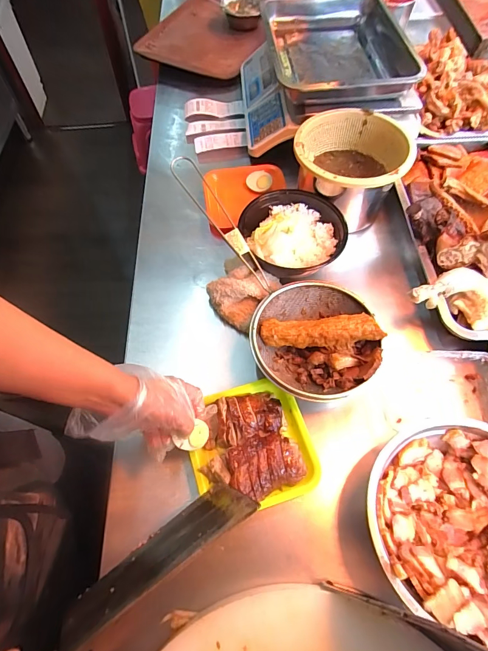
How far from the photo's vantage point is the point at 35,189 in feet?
6.791

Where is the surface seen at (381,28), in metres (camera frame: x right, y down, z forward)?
(0.308, -0.669, 0.858)

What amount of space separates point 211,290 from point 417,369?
13.29 inches

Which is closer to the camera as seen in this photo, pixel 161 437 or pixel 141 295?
pixel 161 437

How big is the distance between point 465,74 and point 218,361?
0.818 metres

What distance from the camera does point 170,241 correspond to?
26.37 inches

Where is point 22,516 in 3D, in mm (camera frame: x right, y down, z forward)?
(-202, 174, 314)

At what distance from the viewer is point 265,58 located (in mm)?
877

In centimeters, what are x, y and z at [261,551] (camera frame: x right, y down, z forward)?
(1.9, 27.2, 42.3)

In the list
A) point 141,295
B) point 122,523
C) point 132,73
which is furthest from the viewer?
point 132,73

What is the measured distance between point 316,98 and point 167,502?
2.419 ft

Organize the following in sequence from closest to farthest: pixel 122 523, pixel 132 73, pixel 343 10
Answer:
pixel 122 523 < pixel 343 10 < pixel 132 73

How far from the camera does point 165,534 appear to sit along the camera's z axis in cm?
37.0

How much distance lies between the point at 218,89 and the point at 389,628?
1.063 metres

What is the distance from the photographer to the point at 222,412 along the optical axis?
0.461 meters

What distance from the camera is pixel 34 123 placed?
2098 mm

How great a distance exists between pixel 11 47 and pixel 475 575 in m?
2.850

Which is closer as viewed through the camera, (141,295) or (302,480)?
(302,480)

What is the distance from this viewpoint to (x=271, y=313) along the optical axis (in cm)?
53.4

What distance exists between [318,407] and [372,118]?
1.662ft

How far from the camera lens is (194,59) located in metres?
0.925

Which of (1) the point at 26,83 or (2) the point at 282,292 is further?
(1) the point at 26,83

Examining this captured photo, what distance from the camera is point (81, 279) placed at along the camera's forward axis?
1.650m
